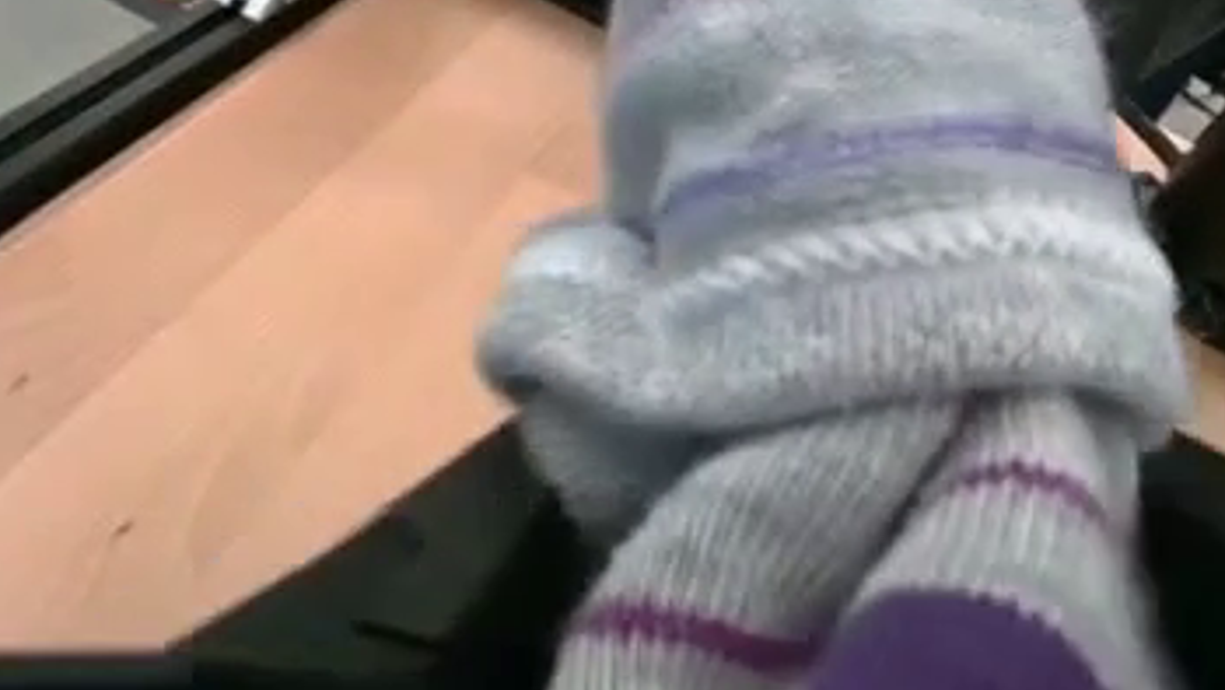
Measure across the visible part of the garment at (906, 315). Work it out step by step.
Physical span: about 4.6 cm
Opposite edges: (480, 347), (1171, 296)
Span in pixels = sqrt((1171 - 480)^2 + (347 - 296)^2) = 693 px
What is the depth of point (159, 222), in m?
0.312
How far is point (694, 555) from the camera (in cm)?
6.2
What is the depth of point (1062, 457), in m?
0.065
